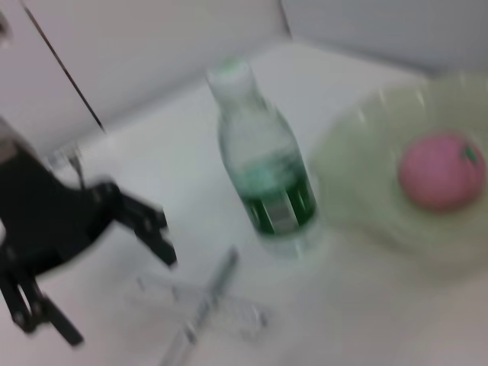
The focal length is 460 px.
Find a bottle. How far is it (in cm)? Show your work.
Location: (261, 156)
Opposite edges: (229, 173), (297, 142)
Apparent size = sqrt((297 - 229)^2 + (173 - 142)^2) = 75 px
True size ≈ 5.7 cm
Distance from the camera = focal length * true size / apparent size = 460 * 5.7 / 75 = 35.0 cm
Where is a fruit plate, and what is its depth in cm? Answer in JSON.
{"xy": [356, 158], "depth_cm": 43.4}
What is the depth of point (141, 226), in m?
0.298
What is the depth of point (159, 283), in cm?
42.7
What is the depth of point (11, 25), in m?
0.642
